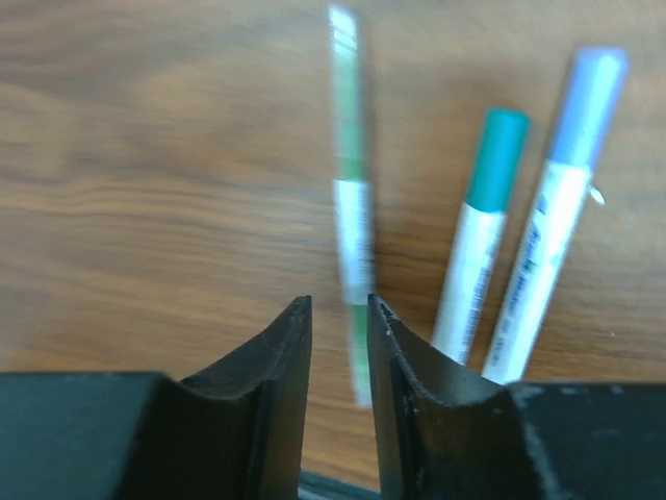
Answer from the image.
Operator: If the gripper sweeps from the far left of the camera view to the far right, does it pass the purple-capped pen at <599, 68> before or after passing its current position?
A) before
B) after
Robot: B)
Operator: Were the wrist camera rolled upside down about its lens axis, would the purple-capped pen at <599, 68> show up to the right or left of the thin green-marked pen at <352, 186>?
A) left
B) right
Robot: A)
